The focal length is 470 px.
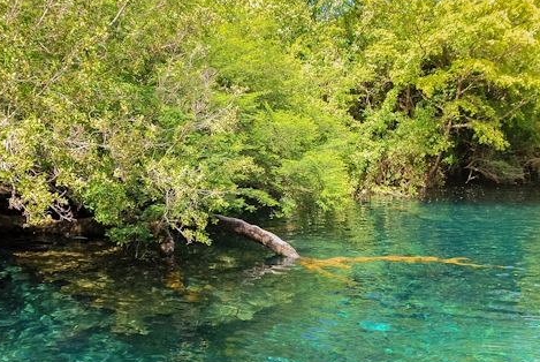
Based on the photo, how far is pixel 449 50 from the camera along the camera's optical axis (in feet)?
93.0

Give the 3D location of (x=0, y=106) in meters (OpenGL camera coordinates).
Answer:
(-4.91, 1.34, -8.71)

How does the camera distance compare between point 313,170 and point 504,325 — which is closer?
point 504,325

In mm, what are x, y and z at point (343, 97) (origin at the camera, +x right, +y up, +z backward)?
(3686, 4141, -23308)

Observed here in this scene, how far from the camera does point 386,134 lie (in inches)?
1147

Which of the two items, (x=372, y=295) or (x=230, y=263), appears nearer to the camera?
(x=372, y=295)

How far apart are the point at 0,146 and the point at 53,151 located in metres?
1.47

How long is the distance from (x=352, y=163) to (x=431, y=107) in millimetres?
8996

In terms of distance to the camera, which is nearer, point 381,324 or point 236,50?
point 381,324

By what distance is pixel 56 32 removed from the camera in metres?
10.2

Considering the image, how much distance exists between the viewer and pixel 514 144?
35.3 m

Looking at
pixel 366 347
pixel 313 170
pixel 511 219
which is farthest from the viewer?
pixel 511 219

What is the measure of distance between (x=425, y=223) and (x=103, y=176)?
1379 centimetres

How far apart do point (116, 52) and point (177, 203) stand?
4377 millimetres

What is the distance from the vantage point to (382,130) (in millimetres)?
29394

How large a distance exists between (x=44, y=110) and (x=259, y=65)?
8.74m

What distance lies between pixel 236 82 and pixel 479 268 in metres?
9.23

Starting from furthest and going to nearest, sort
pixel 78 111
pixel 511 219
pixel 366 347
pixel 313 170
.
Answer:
pixel 511 219 > pixel 313 170 > pixel 78 111 > pixel 366 347

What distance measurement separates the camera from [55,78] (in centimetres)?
921

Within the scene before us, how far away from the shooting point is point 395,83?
27784 mm

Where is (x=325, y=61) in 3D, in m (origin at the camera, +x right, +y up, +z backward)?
(2.88, 6.15, -24.32)

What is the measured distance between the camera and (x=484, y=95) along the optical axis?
29984mm

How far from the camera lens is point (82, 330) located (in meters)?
8.02
